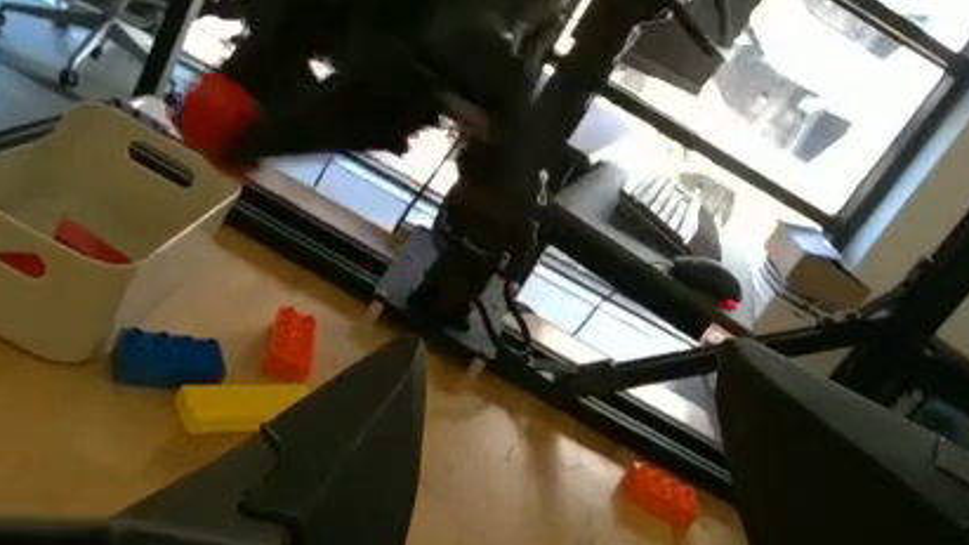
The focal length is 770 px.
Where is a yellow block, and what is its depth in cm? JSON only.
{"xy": [227, 409], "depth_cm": 48.1}
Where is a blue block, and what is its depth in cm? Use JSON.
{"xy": [163, 362], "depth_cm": 48.3}
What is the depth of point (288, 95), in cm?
32.5
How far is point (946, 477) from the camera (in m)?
0.064
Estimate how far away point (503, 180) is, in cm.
66.5
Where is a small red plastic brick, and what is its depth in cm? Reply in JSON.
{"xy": [293, 329], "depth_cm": 58.1}
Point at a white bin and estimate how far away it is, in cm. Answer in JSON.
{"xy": [111, 175], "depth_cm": 58.6}
